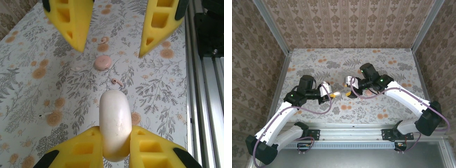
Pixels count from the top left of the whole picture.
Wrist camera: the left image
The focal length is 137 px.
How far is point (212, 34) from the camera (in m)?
0.399
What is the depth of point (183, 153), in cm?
5.8
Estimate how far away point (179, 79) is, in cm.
35.4
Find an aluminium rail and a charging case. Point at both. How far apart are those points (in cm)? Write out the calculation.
Aluminium rail: pixel (206, 91), depth ≈ 33.0 cm
Charging case: pixel (115, 124), depth ≈ 7.8 cm
Offset across the image ≈ 22.7 cm
Depth offset = 33.0 − 7.8 = 25.2 cm
Straight-line distance = √(offset across the image² + depth offset²) = √(22.7² + 25.2²) = 33.9 cm
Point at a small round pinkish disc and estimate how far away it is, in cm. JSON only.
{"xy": [102, 63], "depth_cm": 39.2}
